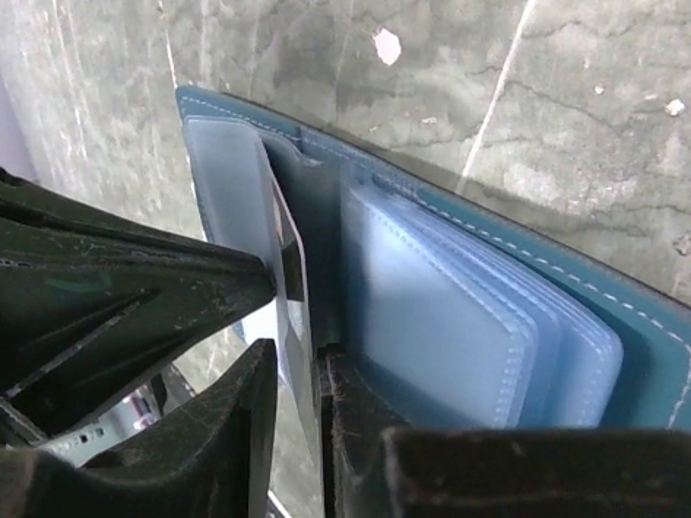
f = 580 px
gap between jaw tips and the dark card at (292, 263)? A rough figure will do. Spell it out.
two centimetres
